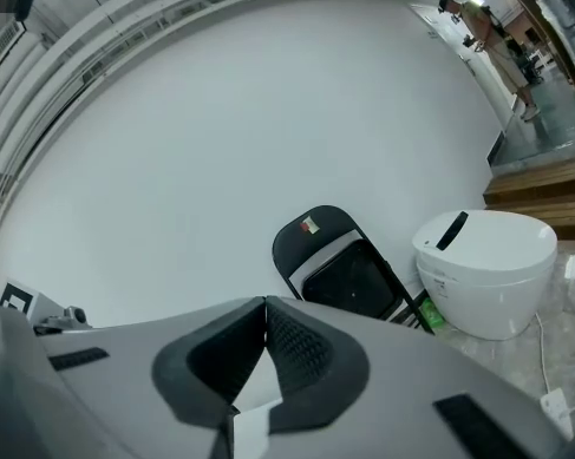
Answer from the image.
Question: How far does the camera sit from the spot at pixel (287,262), in cm? Number only.
Answer: 81.4

Question: If I'm looking through this camera, how far away is the spot at pixel (255,105), in cm? Number only.
Answer: 88.3

Question: What's the depth to the spot at pixel (100,162), in cm? Number only.
Answer: 73.2

Question: distance from camera to the spot at pixel (387,308), in cm? Number only.
Answer: 85.5

